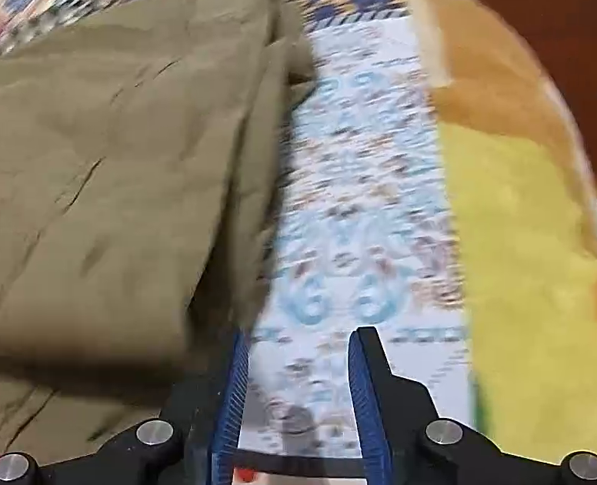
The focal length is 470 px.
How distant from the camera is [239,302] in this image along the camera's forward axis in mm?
179

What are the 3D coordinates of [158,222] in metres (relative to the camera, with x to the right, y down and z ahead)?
(-0.052, -0.007, 0.171)

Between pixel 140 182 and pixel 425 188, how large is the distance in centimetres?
12.4

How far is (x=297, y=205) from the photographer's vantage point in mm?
215

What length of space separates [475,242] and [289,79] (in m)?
0.138

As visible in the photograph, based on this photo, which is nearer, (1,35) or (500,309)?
(500,309)

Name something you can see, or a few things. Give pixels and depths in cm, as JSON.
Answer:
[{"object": "bedspread", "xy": [354, 195], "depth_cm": 21.3}]

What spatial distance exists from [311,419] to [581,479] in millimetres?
107

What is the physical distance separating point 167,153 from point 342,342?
11.0 centimetres

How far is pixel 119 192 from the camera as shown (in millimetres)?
185

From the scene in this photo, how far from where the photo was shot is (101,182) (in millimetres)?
191

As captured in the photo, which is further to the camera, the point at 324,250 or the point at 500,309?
the point at 324,250

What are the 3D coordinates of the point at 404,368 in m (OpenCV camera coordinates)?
(0.038, 0.045, 0.165)

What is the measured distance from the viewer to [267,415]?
15.9 centimetres

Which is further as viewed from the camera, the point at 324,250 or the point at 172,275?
the point at 324,250

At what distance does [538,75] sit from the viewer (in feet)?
0.970

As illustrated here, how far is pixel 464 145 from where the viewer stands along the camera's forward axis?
234 mm

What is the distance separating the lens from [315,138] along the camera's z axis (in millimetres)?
242
